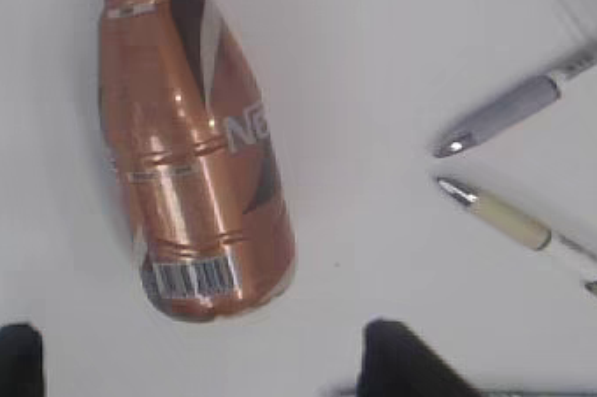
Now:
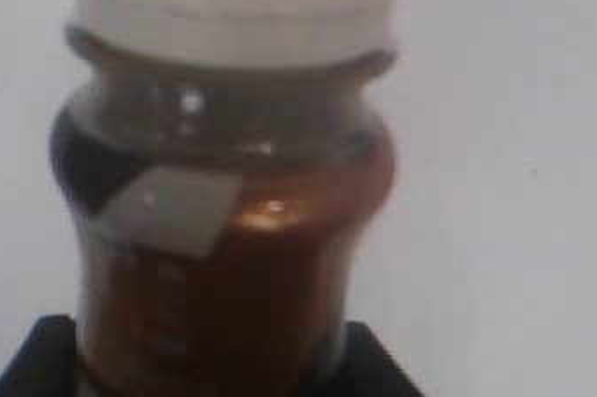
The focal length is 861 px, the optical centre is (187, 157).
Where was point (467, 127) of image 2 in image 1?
out of view
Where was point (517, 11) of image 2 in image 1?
out of view
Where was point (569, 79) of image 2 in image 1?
out of view
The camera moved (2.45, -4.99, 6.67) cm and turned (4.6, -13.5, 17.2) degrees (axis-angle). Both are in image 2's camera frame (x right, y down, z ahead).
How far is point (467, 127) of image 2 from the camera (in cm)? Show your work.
Same point in image 1: out of view, so can't triangulate
Depth by eye ≈ 24.9 cm
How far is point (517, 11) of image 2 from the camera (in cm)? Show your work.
Same point in image 1: out of view, so can't triangulate
Depth by eye ≈ 24.5 cm
